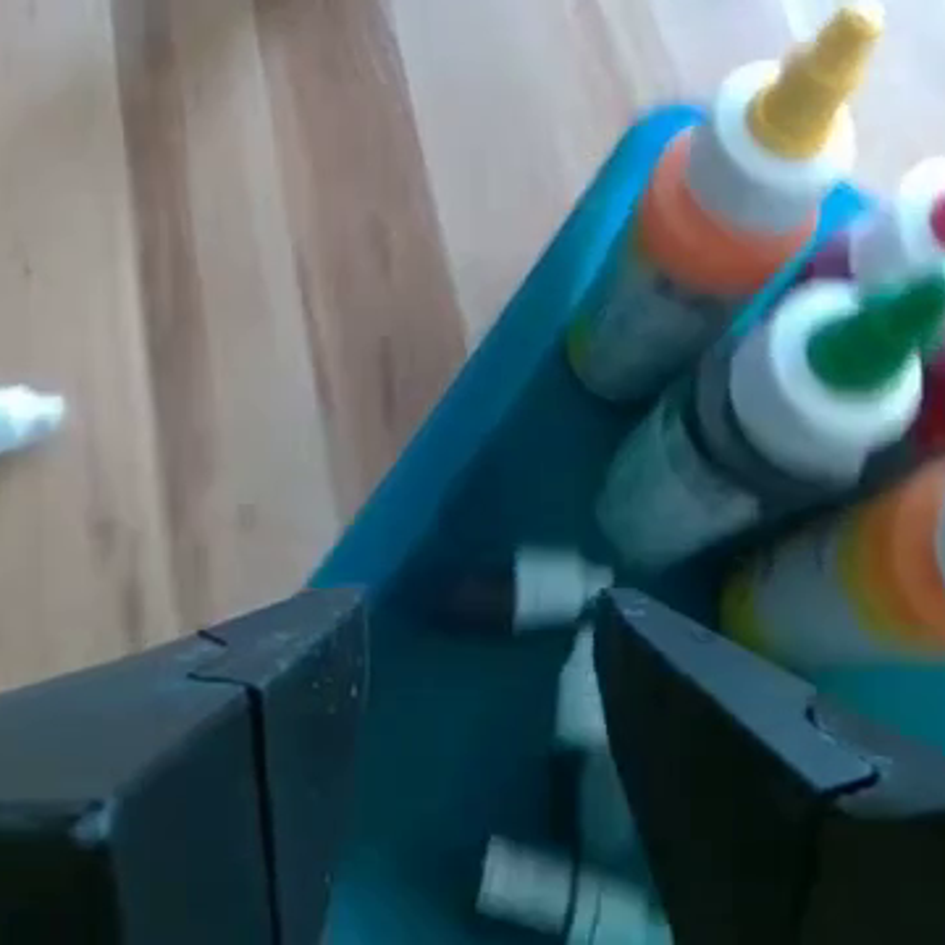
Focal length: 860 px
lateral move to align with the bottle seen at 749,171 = right 4.9 centimeters
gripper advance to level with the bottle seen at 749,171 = 6.5 centimeters
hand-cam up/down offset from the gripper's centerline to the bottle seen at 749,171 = up 5.3 centimeters
